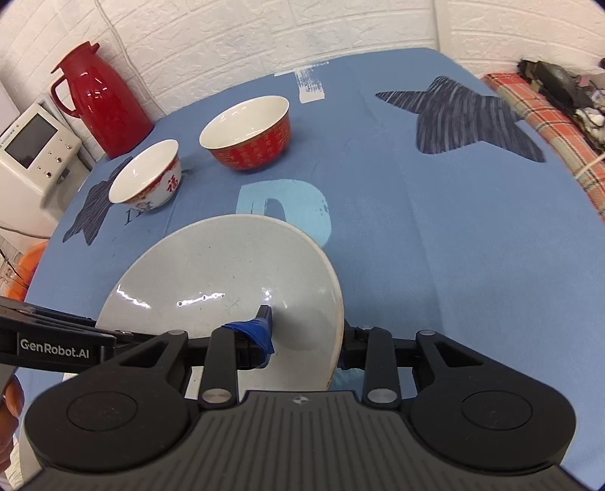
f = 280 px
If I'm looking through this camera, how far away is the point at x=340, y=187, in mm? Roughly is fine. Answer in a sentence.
The range from the camera to the point at x=340, y=187 is 260mm.
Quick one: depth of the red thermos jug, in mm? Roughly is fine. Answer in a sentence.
From the viewpoint of this photo, the red thermos jug is 433mm away.
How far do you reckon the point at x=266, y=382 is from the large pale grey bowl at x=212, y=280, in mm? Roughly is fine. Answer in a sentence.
Going straight from the point at x=266, y=382 to the large pale grey bowl at x=212, y=280 covers 71mm.
